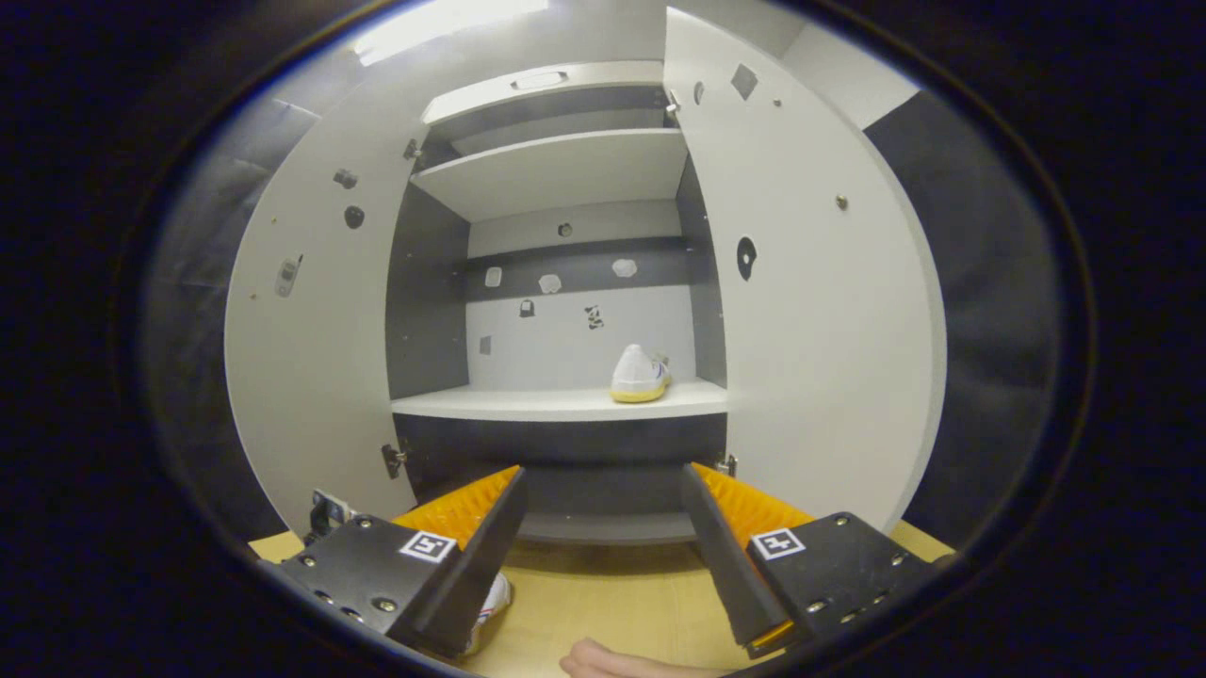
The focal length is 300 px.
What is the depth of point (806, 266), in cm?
15.2
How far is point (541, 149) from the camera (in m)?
0.40
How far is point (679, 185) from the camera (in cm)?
52.4
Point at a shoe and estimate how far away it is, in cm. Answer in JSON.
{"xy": [643, 373], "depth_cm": 35.3}
